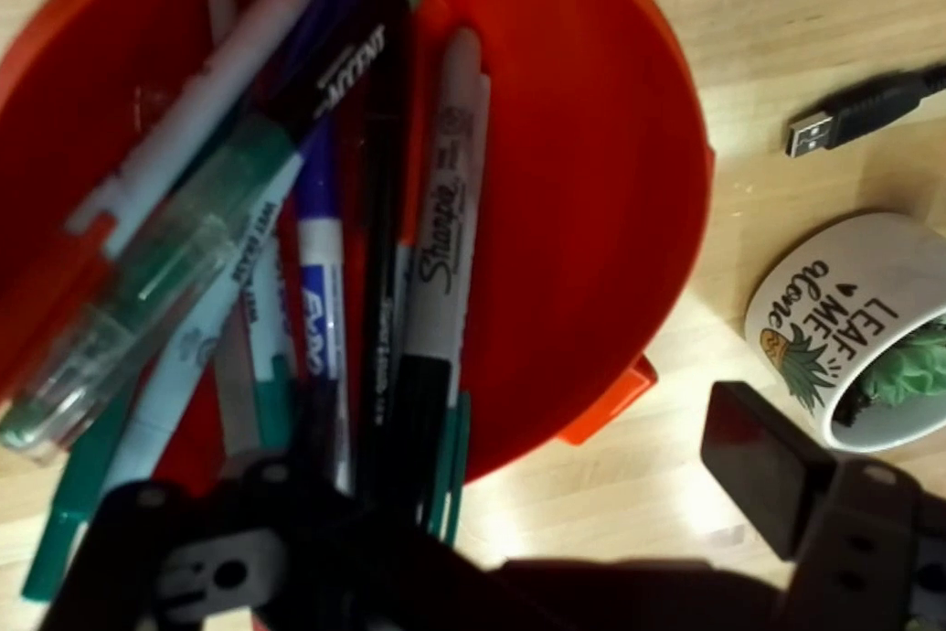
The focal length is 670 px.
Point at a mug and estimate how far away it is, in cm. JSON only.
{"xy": [592, 228], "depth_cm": 16.2}
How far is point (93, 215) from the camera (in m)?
0.117
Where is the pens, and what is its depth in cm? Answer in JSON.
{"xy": [327, 319], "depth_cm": 14.9}
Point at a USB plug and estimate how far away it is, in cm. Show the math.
Location: (843, 120)
Edge pixels: (863, 81), (883, 128)
Apparent size = sqrt((883 - 863)^2 + (128 - 81)^2) = 51 px
Real size ≈ 1.7 cm
Depth = focal length * real size / apparent size = 670 * 1.7 / 51 = 22.3 cm
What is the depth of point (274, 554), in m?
0.113
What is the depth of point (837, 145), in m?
0.223
